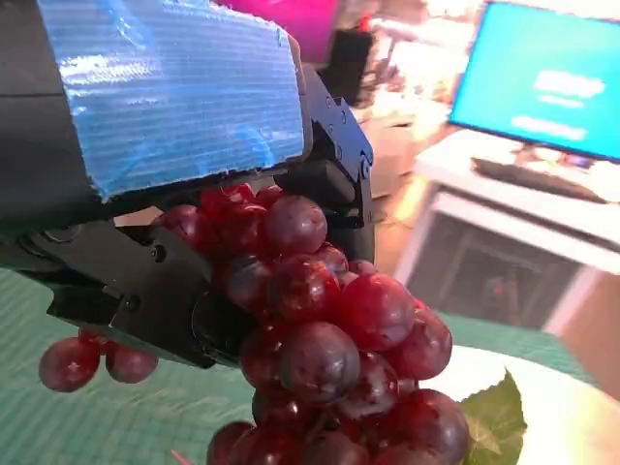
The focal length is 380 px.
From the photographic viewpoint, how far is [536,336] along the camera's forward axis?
1.461 ft

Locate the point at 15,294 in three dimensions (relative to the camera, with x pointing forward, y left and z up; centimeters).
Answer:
(31.9, 24.8, -5.1)

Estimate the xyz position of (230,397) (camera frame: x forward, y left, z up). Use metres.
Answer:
(0.279, 0.058, -0.120)

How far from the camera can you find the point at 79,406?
0.799 ft

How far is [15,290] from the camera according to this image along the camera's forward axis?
1.065 feet

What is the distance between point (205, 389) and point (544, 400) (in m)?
0.271

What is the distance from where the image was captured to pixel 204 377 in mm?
290

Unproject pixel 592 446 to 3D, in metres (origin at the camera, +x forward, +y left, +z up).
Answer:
(0.288, -0.216, -0.161)

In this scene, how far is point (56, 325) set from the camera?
300 millimetres

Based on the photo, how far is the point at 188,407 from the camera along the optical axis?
263mm

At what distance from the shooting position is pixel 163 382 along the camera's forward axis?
276 mm

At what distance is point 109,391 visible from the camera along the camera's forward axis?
25.8 cm

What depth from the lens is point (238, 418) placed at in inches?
10.38
